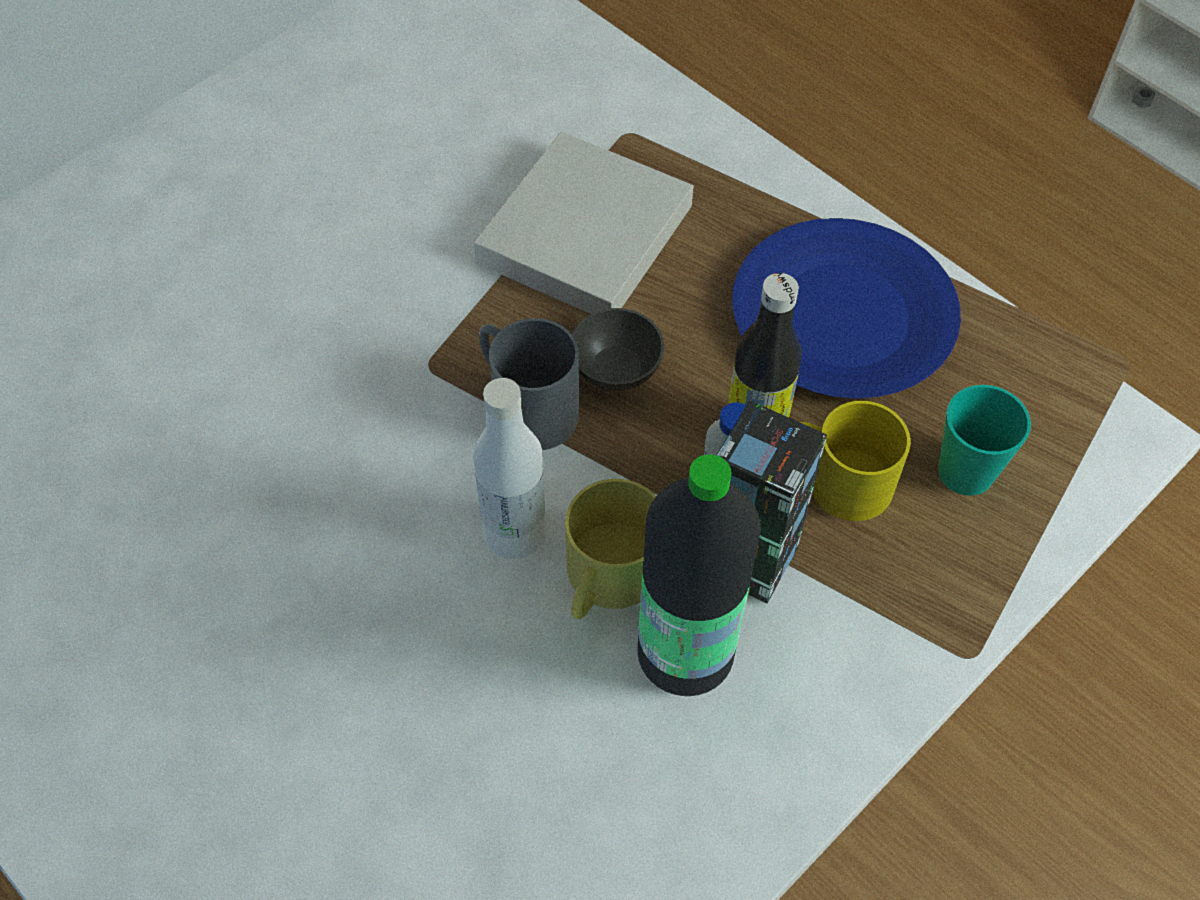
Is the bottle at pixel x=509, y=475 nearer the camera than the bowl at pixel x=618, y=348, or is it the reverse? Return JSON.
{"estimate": "bottle"}
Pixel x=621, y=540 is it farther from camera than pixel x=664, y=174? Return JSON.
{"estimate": false}
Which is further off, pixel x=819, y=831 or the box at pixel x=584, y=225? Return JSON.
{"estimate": "box at pixel x=584, y=225"}
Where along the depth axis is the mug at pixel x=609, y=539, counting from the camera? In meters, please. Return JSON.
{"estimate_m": 1.34}
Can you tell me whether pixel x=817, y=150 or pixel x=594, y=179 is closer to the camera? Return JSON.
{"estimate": "pixel x=594, y=179"}
